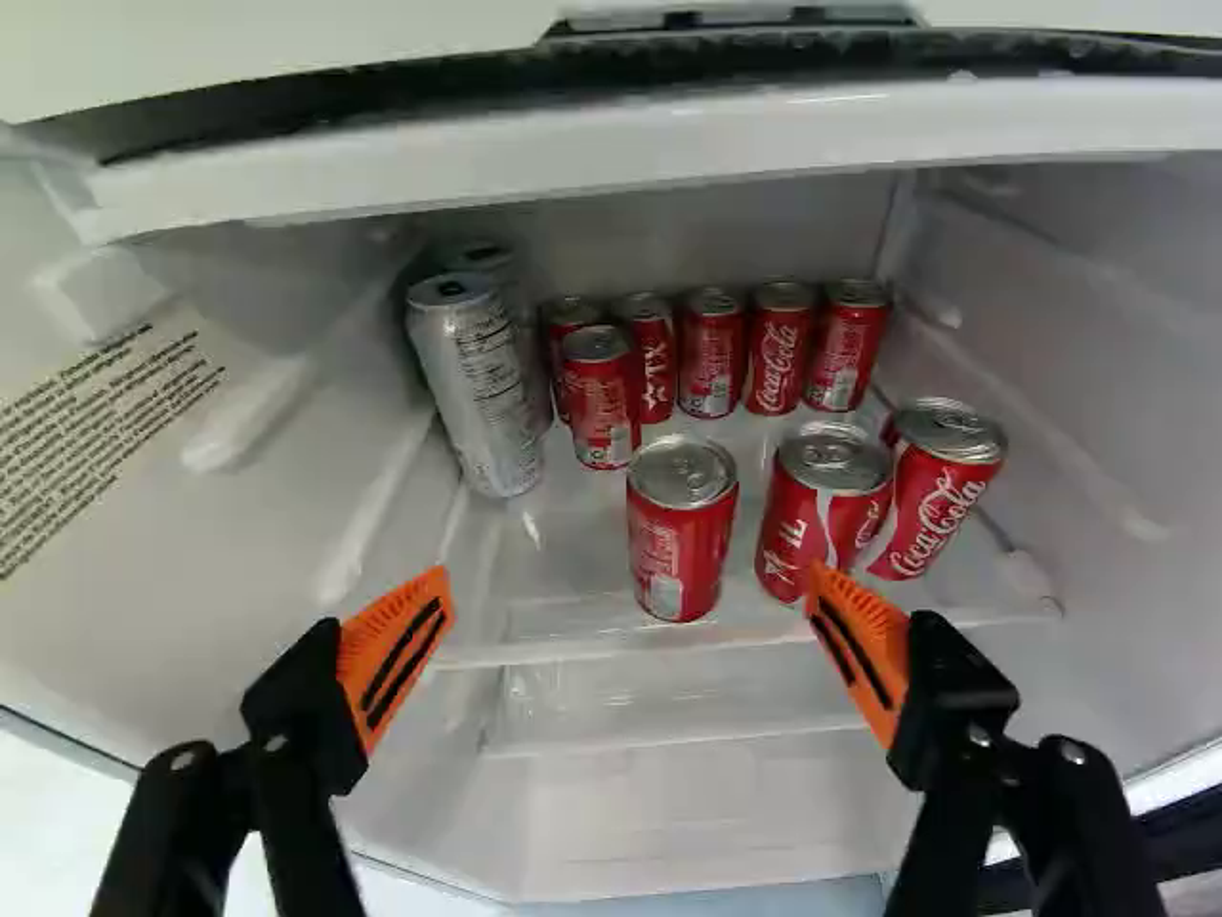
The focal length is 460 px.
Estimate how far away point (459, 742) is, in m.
0.35
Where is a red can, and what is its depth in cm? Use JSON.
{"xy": [682, 528], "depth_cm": 21.6}
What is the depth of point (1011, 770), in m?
0.10
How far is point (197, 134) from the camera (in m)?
0.12
